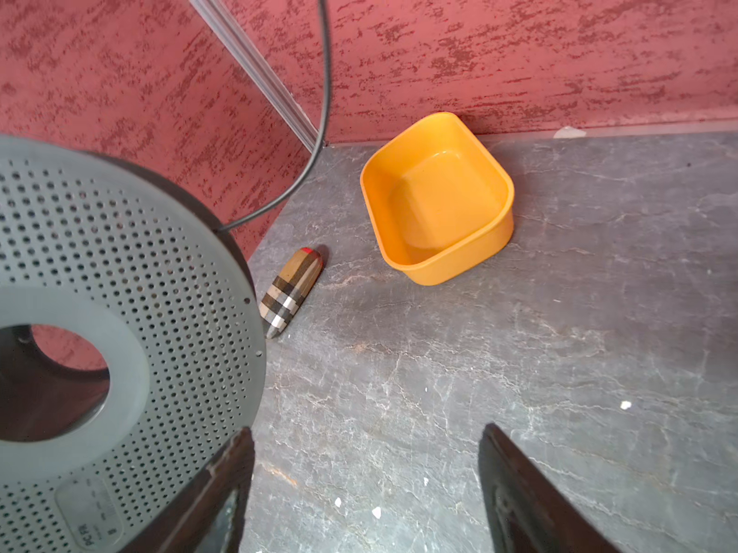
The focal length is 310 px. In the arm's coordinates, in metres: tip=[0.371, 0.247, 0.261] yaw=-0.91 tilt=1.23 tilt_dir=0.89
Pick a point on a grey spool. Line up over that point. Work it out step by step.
Grey spool: at (64, 240)
Going straight down, the gripper lands at: (517, 506)
Offset right in the picture ≈ -0.096 m
Offset up in the picture ≈ 0.070 m
Picture right, in the arm's axes = (cos(yaw), sin(yaw)) = (cos(-0.91), sin(-0.91)) = (0.614, -0.790)
Picture up, in the arm's axes = (-sin(yaw), cos(yaw)) = (0.790, 0.614)
Move = offset right × picture right + offset up × picture up = -0.096 × (0.614, -0.790) + 0.070 × (0.790, 0.614) = (-0.004, 0.119) m
Goal = tip + move = (0.371, 0.247) + (-0.004, 0.119) = (0.367, 0.366) m
Distance to move = √((-0.004)² + 0.119²) = 0.119 m
Lined up already (within 0.02 m)? 0.119 ≥ 0.02, so no
